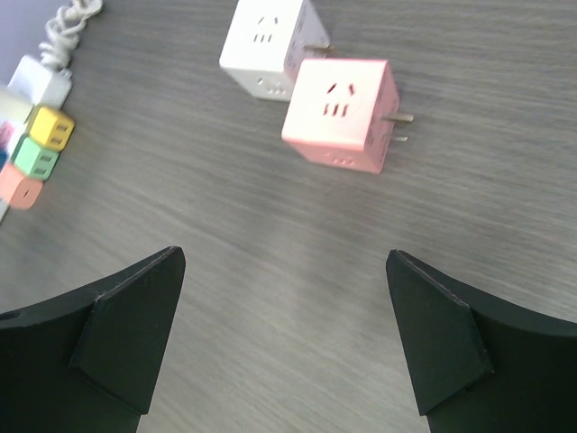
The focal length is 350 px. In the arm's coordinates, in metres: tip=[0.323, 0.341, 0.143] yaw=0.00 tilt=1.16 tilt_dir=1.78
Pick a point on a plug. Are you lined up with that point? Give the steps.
Plug: pixel (273, 35)
Going straight down, the gripper lands at: (358, 277)
Gap right in the picture: about -0.037 m
Gap up in the picture: about 0.170 m
Picture right, in the arm's axes = (cos(yaw), sin(yaw)) = (cos(0.00), sin(0.00)) = (1.000, 0.000)
Picture up, in the arm's axes = (-sin(yaw), cos(yaw)) = (0.000, 1.000)
Move = gap right * picture right + gap up * picture up = -0.037 * (1.000, 0.000) + 0.170 * (0.000, 1.000) = (-0.037, 0.170) m
Target = tip + move = (0.323, 0.341) + (-0.037, 0.170) = (0.286, 0.511) m
Length of the move = sqrt((-0.037)^2 + 0.170^2) = 0.174 m
Lined up (within 0.02 m)? 0.174 >= 0.02, so no
